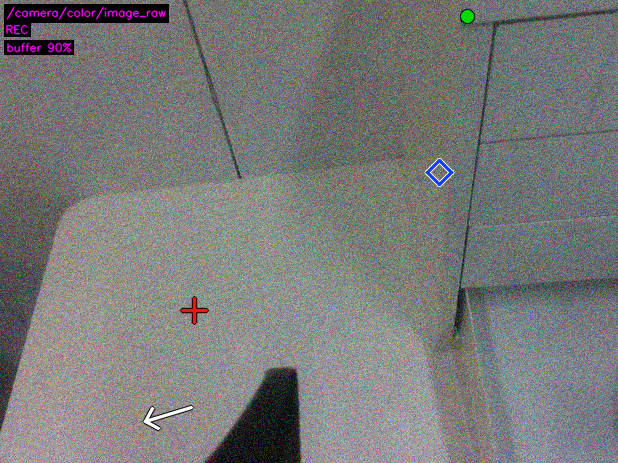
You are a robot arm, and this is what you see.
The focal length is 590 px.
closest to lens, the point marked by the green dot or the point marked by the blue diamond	the point marked by the green dot
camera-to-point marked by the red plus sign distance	59.5 cm
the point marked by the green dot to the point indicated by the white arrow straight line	42.2 cm
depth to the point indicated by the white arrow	52.4 cm
